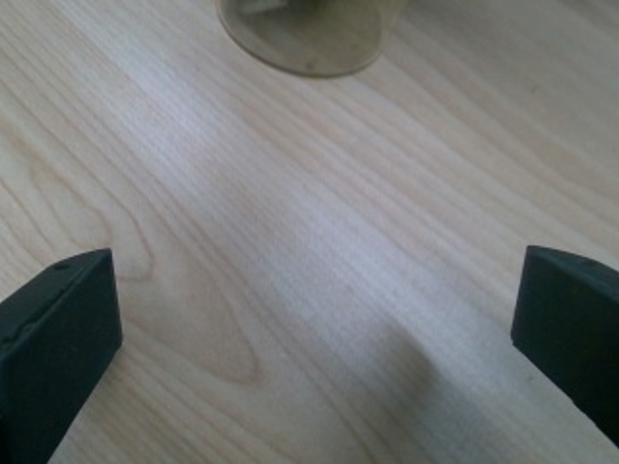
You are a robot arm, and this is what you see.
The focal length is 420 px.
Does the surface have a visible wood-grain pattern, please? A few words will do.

Yes, it does.

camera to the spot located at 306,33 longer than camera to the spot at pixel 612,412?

Yep

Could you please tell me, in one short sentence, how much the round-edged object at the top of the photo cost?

I can't tell its price from the photo.

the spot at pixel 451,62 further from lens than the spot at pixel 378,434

Yep

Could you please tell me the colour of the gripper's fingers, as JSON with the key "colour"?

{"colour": "black"}

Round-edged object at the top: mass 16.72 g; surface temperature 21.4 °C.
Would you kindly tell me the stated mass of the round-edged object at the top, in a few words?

16.72 g

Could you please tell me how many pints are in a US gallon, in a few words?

Eight pints

